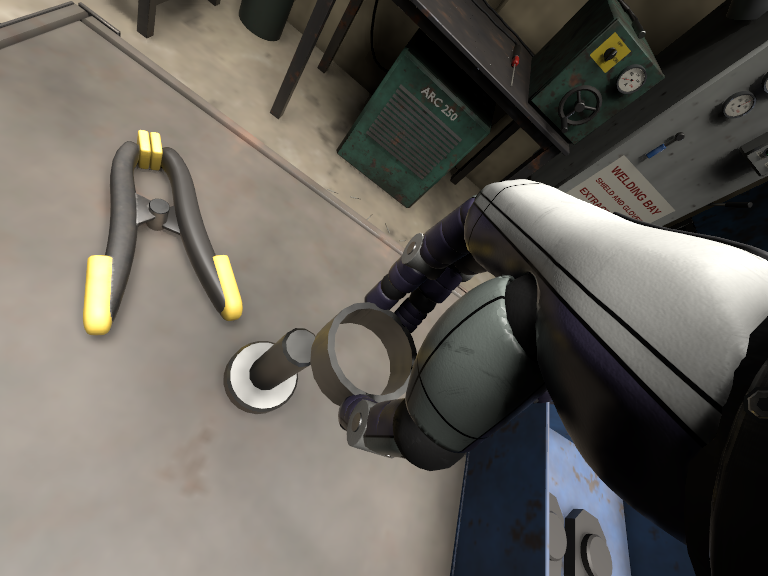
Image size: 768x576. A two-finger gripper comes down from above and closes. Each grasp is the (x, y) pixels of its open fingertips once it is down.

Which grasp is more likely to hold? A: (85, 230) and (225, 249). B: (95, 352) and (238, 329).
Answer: A

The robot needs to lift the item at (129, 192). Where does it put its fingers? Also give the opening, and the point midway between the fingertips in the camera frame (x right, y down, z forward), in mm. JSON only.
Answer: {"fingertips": [[87, 230], [216, 233]], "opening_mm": 82, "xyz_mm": [-169, -42, 274]}

